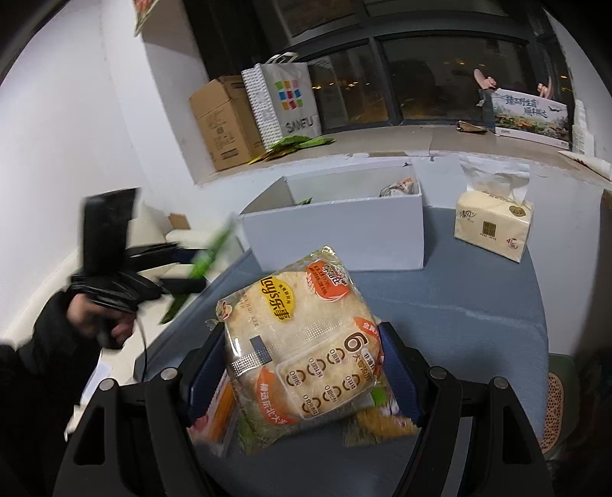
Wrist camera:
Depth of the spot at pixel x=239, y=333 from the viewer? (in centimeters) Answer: Approximately 10.4 centimeters
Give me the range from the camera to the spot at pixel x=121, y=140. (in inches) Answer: Approximately 36.6 inches
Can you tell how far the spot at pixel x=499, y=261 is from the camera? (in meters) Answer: Approximately 0.270 meters
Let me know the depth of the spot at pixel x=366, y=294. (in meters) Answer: Approximately 0.315 meters
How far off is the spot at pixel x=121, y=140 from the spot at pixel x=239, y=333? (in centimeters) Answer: Approximately 153.0 centimeters
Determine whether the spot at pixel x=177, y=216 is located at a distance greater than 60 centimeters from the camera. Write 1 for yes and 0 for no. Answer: 1
